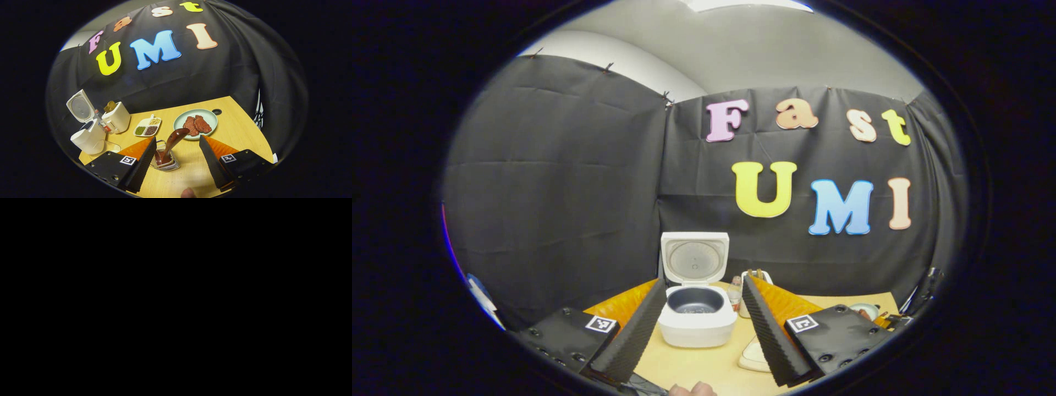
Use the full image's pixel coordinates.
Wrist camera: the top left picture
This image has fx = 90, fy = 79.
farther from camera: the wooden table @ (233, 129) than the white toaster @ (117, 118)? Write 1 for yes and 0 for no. 0
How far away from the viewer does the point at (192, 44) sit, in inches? around 19.0 inches
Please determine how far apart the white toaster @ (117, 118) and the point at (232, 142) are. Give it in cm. around 59.8 centimeters
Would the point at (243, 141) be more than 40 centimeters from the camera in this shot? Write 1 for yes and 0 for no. 0
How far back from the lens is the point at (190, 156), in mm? around 244 millimeters
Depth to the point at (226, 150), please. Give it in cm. around 8.4 centimeters
